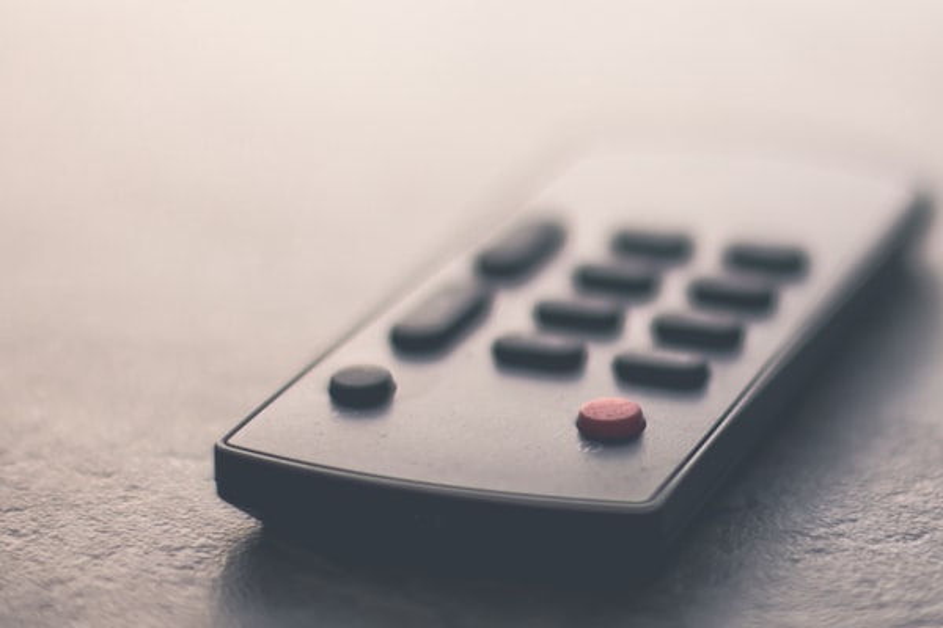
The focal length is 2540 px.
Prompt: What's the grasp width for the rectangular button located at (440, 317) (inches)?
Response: about 0.2 inches

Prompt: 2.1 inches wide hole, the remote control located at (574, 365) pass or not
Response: yes

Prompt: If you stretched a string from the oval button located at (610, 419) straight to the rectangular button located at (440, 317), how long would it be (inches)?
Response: about 1.5 inches

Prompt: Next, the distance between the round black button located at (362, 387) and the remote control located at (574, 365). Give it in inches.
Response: about 1.0 inches

